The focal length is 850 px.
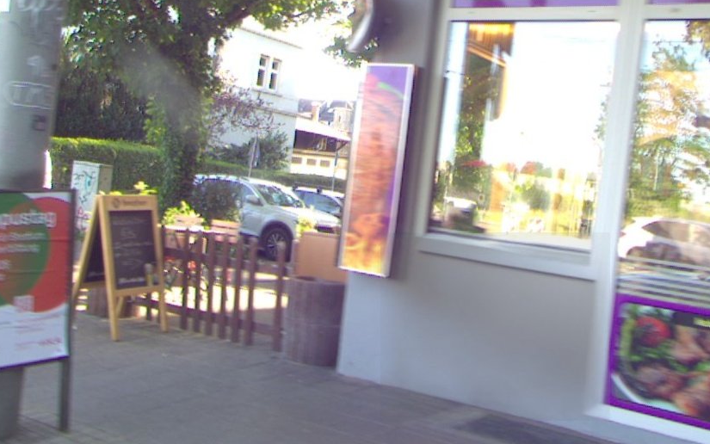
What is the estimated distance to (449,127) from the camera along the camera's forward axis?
598 cm

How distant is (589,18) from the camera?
17.4 ft

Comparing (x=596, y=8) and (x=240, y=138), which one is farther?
(x=240, y=138)

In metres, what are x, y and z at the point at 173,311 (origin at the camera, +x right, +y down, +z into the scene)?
(-1.58, 0.75, 7.41)

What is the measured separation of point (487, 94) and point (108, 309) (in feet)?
15.4

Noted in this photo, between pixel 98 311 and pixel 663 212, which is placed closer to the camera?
pixel 98 311

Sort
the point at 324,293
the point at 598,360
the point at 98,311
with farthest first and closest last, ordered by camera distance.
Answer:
the point at 98,311 → the point at 324,293 → the point at 598,360

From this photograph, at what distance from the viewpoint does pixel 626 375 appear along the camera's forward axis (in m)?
5.11

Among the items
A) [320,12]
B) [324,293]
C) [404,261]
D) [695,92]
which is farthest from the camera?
[320,12]

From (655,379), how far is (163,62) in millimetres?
10861

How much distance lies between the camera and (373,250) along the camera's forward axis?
5836mm

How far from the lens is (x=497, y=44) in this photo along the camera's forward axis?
24.0 ft

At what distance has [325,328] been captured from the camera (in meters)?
6.39

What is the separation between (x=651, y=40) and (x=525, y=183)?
4.04m

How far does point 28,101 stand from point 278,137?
467 inches

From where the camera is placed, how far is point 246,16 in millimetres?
15908

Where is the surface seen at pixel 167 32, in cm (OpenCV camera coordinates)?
(-307, -300, 1384)

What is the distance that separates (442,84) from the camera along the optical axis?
589 cm

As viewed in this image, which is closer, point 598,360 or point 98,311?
point 598,360

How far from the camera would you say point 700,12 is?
4.95m

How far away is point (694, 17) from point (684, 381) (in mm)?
2051

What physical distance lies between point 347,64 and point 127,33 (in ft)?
42.8

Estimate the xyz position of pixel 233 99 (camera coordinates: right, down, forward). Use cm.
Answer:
(-542, -528, 3787)
